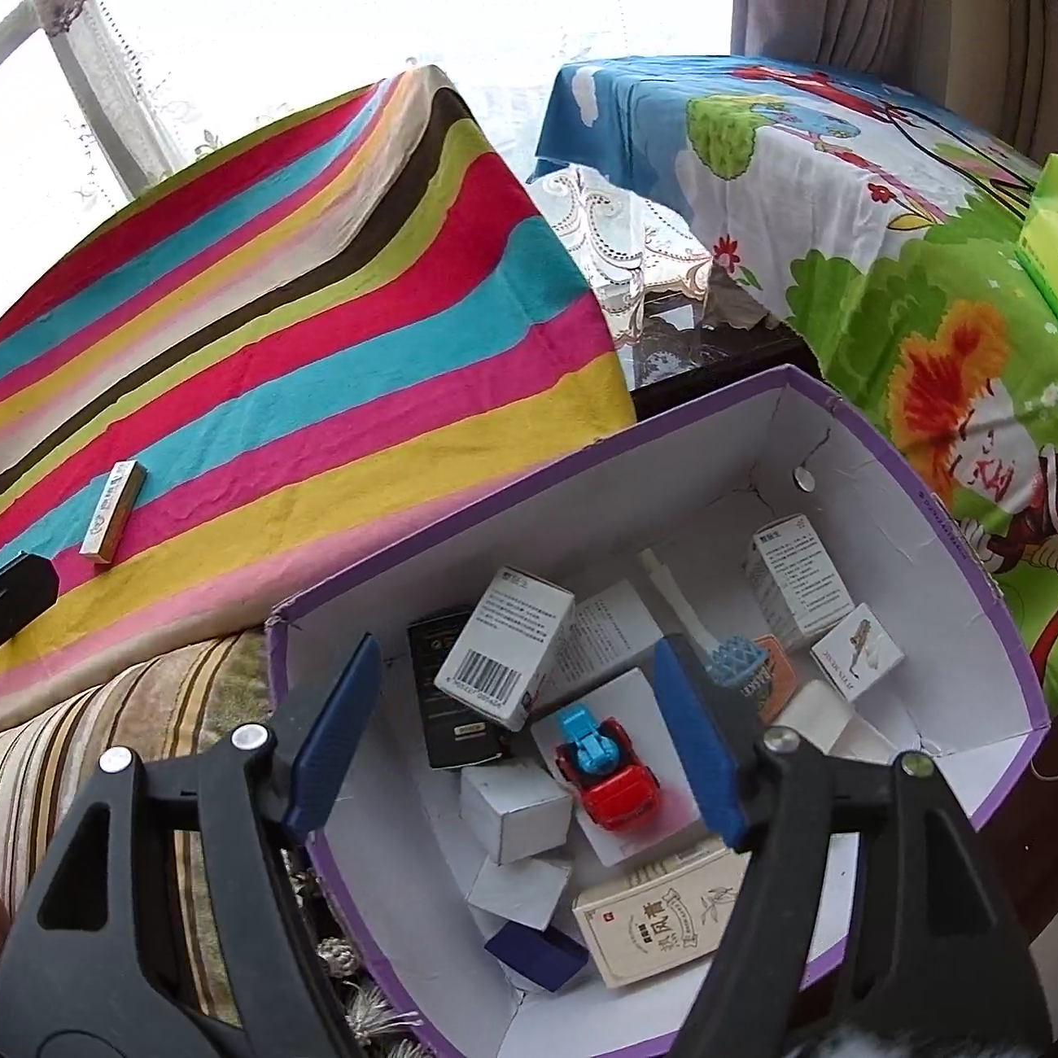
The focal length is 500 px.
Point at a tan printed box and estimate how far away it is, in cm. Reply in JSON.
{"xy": [662, 911], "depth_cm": 16.5}
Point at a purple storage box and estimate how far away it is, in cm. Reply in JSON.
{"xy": [942, 521], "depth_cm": 17.4}
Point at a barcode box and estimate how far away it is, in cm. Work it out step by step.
Position in the image: (510, 660)
Endpoints: (475, 708), (545, 580)
Size in the image = √((545 - 475)² + (708 - 580)²) = 146 px
Physical size ≈ 6.7 cm
Distance from the camera = focal length · physical size / size in the image = 500 · 6.7 / 146 = 22.9 cm
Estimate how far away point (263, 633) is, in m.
0.226
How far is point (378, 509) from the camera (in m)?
0.240
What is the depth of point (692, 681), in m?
0.091
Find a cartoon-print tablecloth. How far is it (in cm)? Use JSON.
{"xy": [836, 163], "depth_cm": 19.7}
